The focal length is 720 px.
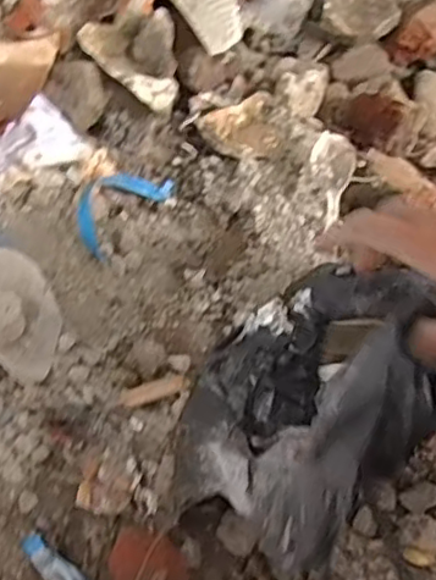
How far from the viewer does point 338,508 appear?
0.371 metres

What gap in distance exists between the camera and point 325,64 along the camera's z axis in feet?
2.260

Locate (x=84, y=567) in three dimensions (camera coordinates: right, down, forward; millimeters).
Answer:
(-90, 187, 477)

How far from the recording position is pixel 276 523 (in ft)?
1.322

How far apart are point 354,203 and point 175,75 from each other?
0.197 m

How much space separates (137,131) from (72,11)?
14.6 cm

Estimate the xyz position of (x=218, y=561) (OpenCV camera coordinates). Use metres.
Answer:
(0.000, 0.187, 0.495)

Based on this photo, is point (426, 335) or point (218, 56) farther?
point (218, 56)

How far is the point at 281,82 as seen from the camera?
0.662 metres

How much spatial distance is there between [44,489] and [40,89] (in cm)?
36.0

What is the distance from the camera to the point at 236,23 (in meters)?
0.645

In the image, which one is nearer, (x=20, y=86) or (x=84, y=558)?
(x=84, y=558)

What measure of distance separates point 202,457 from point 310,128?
32.3 cm

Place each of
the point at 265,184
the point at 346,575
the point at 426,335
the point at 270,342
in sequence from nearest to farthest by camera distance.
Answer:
the point at 426,335 → the point at 346,575 → the point at 270,342 → the point at 265,184

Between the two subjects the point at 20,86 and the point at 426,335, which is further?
the point at 20,86

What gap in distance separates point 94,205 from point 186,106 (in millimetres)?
144

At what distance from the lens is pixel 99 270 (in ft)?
1.914

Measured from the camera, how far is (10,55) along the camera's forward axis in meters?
0.631

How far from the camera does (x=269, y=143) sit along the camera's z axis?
65.3cm

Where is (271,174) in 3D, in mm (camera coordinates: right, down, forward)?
(46, -100, 634)

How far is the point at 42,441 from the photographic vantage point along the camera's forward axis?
1.620 ft

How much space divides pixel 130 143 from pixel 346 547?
15.52 inches

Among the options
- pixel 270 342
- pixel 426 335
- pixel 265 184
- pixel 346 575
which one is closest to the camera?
pixel 426 335
